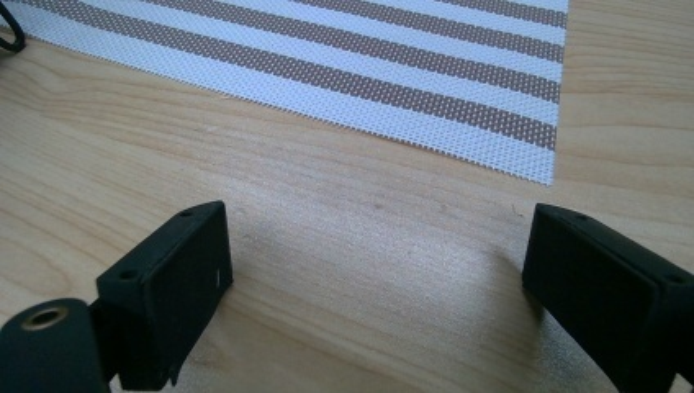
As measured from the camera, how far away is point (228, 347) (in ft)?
0.31

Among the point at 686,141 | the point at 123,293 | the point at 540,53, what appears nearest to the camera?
the point at 123,293

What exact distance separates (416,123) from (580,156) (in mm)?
57

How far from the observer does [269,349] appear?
0.307 feet

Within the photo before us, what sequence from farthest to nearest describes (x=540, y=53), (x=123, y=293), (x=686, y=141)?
(x=540, y=53), (x=686, y=141), (x=123, y=293)

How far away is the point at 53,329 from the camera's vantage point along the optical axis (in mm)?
51

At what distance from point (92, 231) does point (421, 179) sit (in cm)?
10.5

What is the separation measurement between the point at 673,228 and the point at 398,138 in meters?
0.09

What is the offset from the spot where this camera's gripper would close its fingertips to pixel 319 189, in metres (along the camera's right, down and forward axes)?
(-0.017, -0.009, 0.004)

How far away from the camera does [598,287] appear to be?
0.07 m

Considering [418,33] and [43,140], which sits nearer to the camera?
[43,140]

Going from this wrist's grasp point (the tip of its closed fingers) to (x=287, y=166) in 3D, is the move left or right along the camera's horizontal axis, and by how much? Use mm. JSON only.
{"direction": "left", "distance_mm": 29}

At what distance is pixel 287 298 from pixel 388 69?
9.5cm

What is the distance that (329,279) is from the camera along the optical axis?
102 millimetres

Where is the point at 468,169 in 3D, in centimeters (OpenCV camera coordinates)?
(4.1, -0.9, 12.0)

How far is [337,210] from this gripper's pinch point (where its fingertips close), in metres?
0.01

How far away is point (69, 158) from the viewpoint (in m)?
0.12

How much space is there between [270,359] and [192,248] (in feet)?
0.13

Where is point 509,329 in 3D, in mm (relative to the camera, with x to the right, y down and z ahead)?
(44, 36, 96)

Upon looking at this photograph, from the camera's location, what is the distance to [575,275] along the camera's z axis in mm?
72

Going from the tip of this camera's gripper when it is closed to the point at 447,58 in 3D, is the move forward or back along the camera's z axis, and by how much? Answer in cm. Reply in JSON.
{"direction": "forward", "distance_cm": 3.2}

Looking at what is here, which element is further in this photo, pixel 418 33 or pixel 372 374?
pixel 418 33

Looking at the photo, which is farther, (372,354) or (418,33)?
(418,33)

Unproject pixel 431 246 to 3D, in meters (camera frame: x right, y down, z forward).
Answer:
(0.026, 0.015, 0.107)

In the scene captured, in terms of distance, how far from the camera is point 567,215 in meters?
0.08

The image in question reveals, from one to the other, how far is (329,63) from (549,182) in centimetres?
9.2

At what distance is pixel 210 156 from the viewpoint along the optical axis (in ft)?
0.40
